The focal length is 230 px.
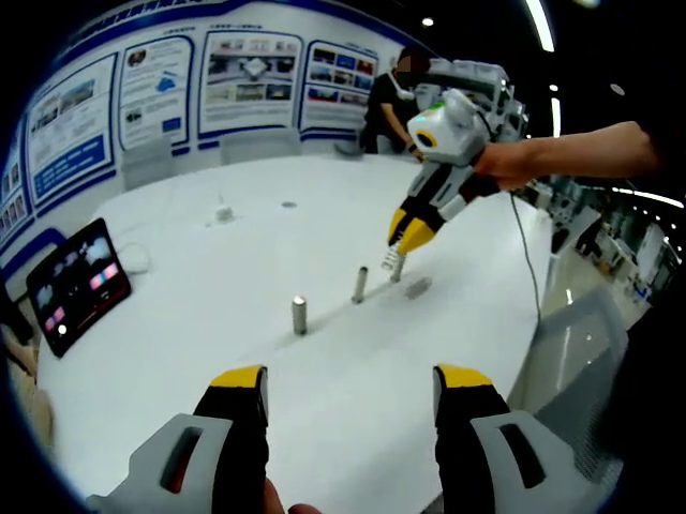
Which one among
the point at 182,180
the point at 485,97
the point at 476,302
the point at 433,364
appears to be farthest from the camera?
the point at 485,97

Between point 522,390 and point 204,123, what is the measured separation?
2364 mm

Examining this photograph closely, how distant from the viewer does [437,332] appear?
0.29 meters

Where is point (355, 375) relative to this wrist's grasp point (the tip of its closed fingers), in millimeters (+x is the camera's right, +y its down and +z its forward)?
(6, 65, 113)

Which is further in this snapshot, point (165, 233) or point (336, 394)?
point (165, 233)

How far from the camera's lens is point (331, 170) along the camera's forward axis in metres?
0.88

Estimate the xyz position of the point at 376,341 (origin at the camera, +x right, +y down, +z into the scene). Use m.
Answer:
(0.037, 0.097, 0.269)

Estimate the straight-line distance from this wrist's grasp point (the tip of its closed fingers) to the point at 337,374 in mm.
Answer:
129

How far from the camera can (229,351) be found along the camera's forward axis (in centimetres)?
22.5

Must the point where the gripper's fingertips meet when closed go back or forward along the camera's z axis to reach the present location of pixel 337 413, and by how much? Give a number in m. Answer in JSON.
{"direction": "forward", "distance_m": 0.075}

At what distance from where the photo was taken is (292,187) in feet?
2.16

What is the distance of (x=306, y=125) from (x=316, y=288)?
2287mm

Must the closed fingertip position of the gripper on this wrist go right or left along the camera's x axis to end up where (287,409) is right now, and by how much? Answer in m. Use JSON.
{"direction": "left", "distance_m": 0.062}

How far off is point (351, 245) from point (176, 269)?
1.082ft

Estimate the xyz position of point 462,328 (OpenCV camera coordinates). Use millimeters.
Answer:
(171, 97, 297)

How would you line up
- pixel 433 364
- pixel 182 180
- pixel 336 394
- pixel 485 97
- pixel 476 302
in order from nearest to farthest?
pixel 336 394 → pixel 433 364 → pixel 476 302 → pixel 182 180 → pixel 485 97

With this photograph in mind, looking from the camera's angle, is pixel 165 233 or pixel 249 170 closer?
pixel 165 233

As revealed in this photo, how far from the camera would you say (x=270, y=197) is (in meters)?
0.58

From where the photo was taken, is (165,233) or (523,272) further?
(523,272)

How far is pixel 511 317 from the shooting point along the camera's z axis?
32.1 centimetres

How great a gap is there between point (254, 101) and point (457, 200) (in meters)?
2.16

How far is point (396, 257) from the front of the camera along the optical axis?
0.27 metres

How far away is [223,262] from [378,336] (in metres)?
0.28

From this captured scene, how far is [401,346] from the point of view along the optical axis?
0.27 meters

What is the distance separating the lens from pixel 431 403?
20.4cm

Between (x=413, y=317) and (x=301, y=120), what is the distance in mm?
2336

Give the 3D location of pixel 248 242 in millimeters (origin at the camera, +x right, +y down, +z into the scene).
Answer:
(-187, -38, 402)
